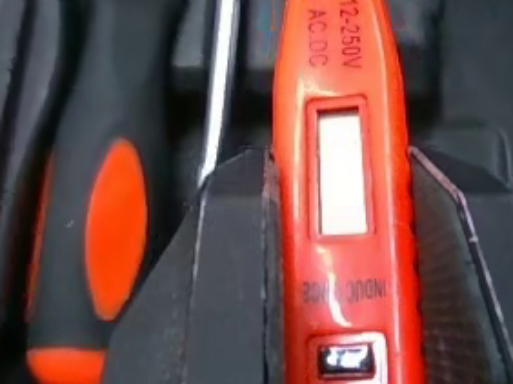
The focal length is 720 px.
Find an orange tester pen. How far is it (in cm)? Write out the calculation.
Pixel: (337, 31)
Edge pixels: (276, 170), (411, 166)
Size in pixels = sqrt((411 - 276)**2 + (170 - 166)**2) = 135 px
Physical size ~ 1.7 cm
Distance = focal length * physical size / size in pixels = 720 * 1.7 / 135 = 9.1 cm
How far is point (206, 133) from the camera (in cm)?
14.4
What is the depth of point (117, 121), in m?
0.139
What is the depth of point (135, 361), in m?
0.062
